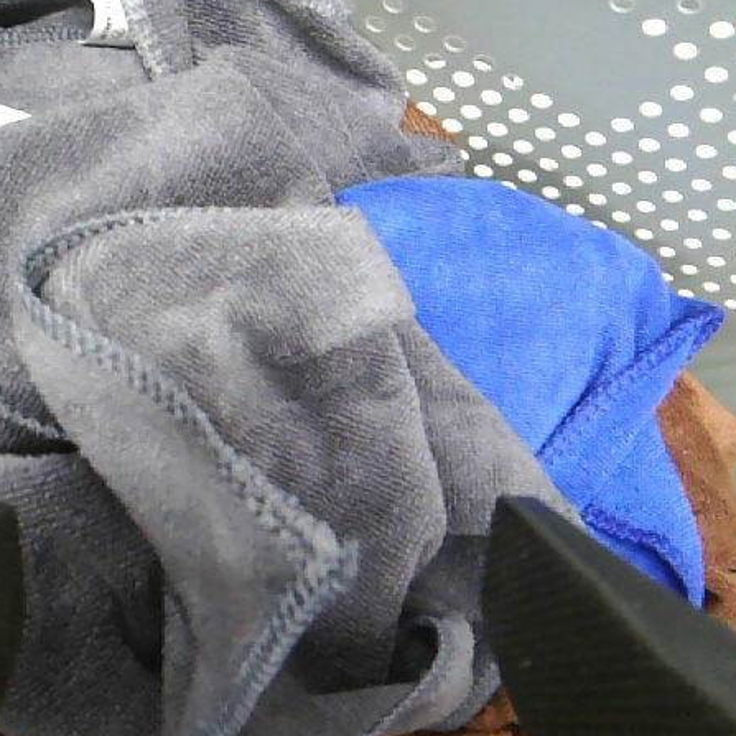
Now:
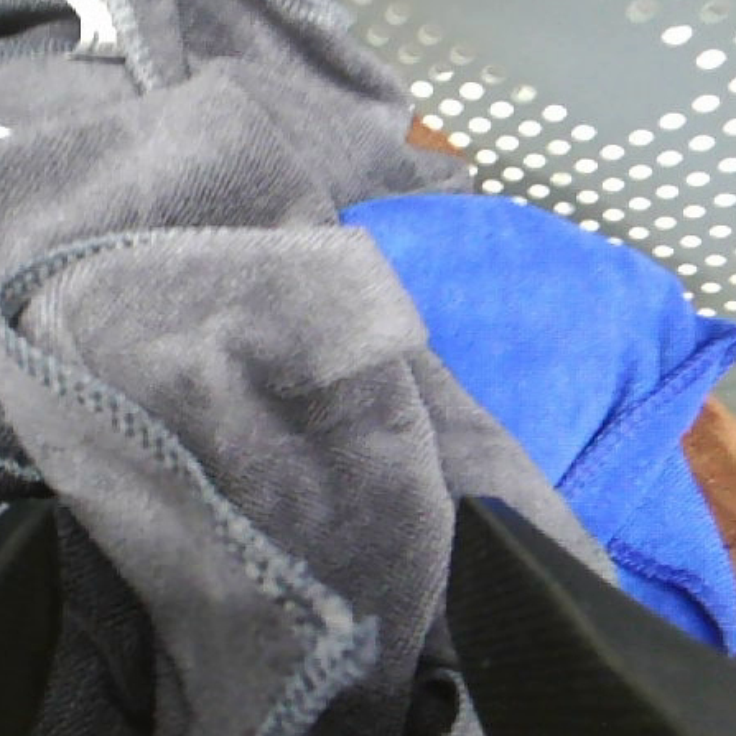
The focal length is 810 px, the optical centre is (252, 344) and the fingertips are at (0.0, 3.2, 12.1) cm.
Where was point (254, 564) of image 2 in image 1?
[253, 499]
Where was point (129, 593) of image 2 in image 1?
[140, 538]
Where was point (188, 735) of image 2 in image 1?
[193, 665]
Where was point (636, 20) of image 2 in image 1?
[617, 12]
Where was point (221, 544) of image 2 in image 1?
[225, 483]
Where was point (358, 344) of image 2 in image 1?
[350, 317]
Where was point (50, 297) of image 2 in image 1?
[69, 269]
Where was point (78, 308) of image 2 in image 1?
[94, 280]
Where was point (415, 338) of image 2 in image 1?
[404, 312]
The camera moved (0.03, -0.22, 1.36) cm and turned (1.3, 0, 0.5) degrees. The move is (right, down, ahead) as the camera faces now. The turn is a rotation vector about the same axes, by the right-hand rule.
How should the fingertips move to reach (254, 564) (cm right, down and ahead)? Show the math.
Same point in image 1: (253, 499)
Lens distortion: small
With the camera's turn undone = (253, 499) rotated by (-1.3, 0, -0.5) degrees = (254, 518)
Disparity in y = 518 - 564 = -46 px
Pixels from centre = 518 - 344 = 174 px
Depth = (focal length * move down - pixels from centre * move ahead) / disparity = (810 * (-0.22) - 174 * 1.36) / (-46) = (-178.2 - 236.64) / (-46) = -414.84 / (-46) = 9.0 cm
Right of the camera = (x - centre x) * depth / focal length = (254 - 252) * 9.0 / 810 = 0.0 cm
Down from the camera = (y - centre y) * depth / focal length = (564 - 344) * 9.0 / 810 = 2.4 cm
Offset = (right, down, depth) - fingertips = (0.0, 2.4, 9.0) - (0.0, 3.2, 12.1) = (0.0, -0.8, -3.1) cm
Would closing now pinch that exact spot? maybe
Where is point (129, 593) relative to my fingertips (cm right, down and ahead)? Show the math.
Same point in image 1: (140, 538)
Lens distortion: small
With the camera's turn undone = (140, 538) rotated by (-1.3, 0, -0.5) degrees = (141, 559)
Disparity in y = 559 - 593 = -34 px
Pixels from centre = 559 - 344 = 215 px
Depth = (focal length * move down - pixels from centre * move ahead) / disparity = (810 * (-0.22) - 215 * 1.36) / (-34) = (-178.2 - 292.4) / (-34) = -470.6 / (-34) = 13.8 cm
Right of the camera = (x - centre x) * depth / focal length = (129 - 252) * 13.8 / 810 = -2.1 cm
Down from the camera = (y - centre y) * depth / focal length = (593 - 344) * 13.8 / 810 = 4.2 cm
Offset = (right, down, depth) - fingertips = (-2.1, 4.2, 13.8) - (0.0, 3.2, 12.1) = (-2.1, 1.0, 1.7) cm
Would closing now pinch that exact spot? maybe
